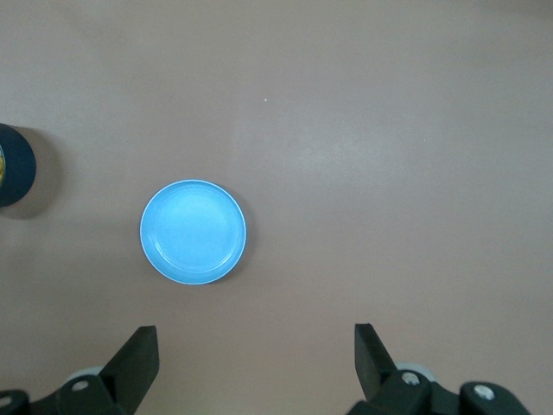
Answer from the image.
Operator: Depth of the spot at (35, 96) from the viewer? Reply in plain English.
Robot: In camera coordinates, the spot at (35, 96) has a depth of 24.4 in.
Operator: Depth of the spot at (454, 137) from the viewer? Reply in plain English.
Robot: In camera coordinates, the spot at (454, 137) has a depth of 25.1 in.
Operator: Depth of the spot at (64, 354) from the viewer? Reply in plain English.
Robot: In camera coordinates, the spot at (64, 354) has a depth of 26.0 in.
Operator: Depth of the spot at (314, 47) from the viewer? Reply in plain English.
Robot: In camera coordinates, the spot at (314, 47) has a depth of 24.5 in.
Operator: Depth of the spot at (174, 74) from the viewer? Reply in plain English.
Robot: In camera coordinates, the spot at (174, 74) has a depth of 24.5 in.
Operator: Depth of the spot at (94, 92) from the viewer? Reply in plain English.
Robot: In camera coordinates, the spot at (94, 92) has a depth of 24.5 in.
